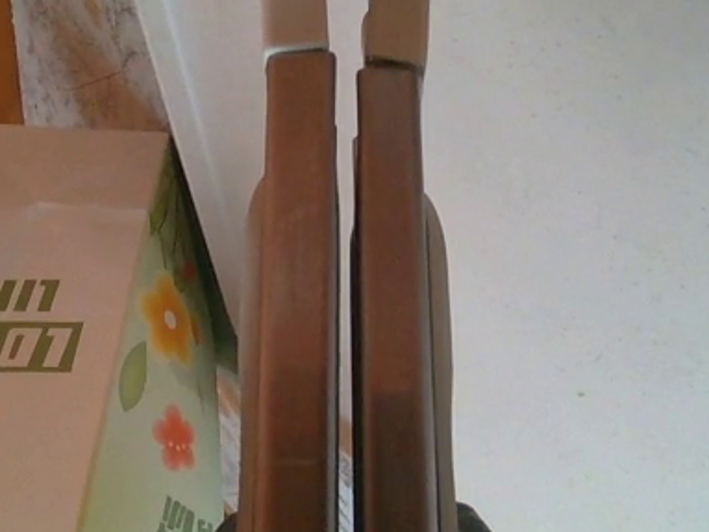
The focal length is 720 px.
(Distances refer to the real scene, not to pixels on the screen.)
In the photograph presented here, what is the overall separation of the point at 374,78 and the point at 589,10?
0.075 meters

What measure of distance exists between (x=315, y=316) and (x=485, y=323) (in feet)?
0.474

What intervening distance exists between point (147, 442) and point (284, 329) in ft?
0.773

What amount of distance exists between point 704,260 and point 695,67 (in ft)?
0.125

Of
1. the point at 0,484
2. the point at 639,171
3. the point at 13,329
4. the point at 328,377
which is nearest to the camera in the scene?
the point at 328,377

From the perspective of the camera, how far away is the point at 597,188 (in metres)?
0.157

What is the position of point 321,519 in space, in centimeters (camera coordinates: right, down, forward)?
(-0.3, 2.5, 6.9)

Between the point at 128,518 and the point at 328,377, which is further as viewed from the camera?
the point at 128,518

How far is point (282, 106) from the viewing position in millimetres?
82

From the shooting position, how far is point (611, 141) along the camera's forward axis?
149 mm

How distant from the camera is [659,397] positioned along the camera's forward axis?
17.0 centimetres

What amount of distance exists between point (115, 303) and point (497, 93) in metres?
0.199

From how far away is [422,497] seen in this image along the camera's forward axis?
7.1cm

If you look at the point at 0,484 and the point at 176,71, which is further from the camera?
the point at 176,71

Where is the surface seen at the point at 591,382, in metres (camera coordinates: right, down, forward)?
(0.061, 0.030, 0.187)

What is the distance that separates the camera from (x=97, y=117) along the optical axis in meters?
0.464

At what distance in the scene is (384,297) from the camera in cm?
7.7

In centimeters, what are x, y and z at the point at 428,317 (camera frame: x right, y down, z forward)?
(0.8, 0.6, 7.6)

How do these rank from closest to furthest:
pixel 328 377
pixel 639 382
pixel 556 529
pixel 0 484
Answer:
pixel 328 377 → pixel 639 382 → pixel 556 529 → pixel 0 484

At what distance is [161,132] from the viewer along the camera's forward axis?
0.366 m

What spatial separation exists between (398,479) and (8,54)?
2.252 ft

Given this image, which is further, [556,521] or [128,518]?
[128,518]

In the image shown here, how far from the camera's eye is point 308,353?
0.074 meters
